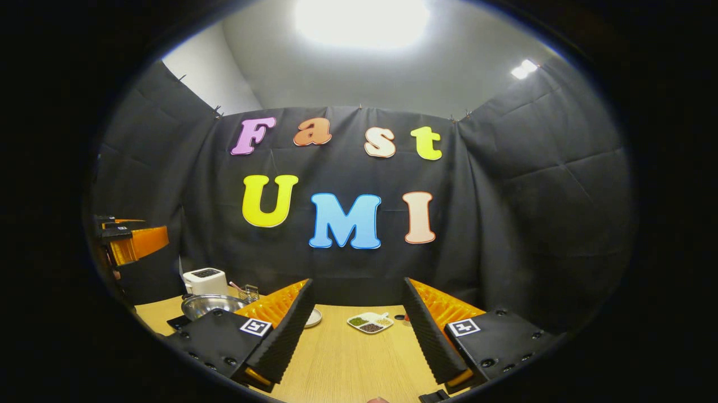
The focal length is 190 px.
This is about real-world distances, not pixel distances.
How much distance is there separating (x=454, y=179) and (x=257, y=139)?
1.250 metres

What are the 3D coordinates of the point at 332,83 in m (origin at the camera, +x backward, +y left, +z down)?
(-1.939, 0.355, -1.804)

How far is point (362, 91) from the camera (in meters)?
2.062

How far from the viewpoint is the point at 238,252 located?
2.610 feet

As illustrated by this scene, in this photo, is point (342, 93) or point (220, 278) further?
point (342, 93)

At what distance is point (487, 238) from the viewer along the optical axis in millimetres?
699

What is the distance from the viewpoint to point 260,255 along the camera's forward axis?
814mm

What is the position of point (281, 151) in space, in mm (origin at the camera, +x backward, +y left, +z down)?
(-976, 463, -342)

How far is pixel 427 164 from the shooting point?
1023mm

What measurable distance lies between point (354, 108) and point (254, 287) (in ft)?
4.491

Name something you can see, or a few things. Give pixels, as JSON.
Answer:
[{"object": "light wooden table", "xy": [347, 359]}]

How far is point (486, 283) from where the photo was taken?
0.611m

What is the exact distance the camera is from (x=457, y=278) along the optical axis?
776mm

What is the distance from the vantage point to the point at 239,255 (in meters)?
0.794

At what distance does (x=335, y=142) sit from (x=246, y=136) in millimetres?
603

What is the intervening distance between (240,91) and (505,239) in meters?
3.227

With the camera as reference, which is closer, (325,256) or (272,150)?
(325,256)
